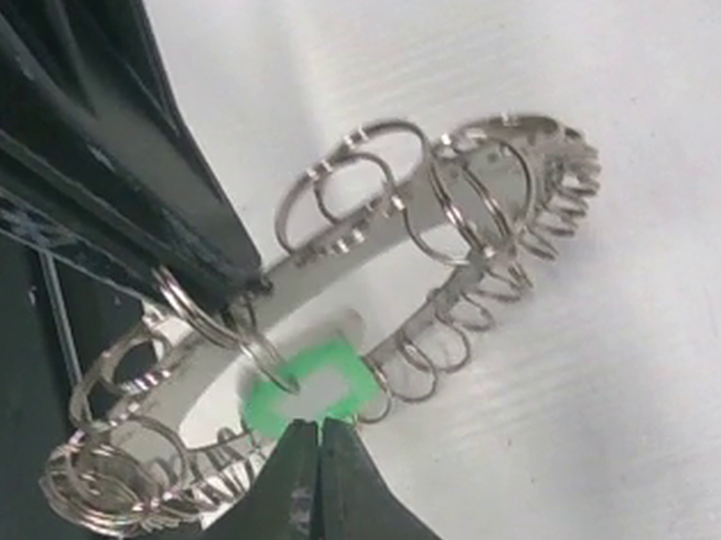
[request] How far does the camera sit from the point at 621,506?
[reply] Around 26.5 cm.
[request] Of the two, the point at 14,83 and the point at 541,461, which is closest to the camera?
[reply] Closer: the point at 14,83
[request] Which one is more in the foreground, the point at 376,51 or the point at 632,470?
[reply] The point at 632,470 is the nearer one.
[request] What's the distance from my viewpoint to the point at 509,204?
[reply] Depth: 16.6 cm.
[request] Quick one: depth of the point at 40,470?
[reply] Somewhere near 30.2 cm.
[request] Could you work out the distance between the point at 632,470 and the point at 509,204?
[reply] approx 13.5 cm
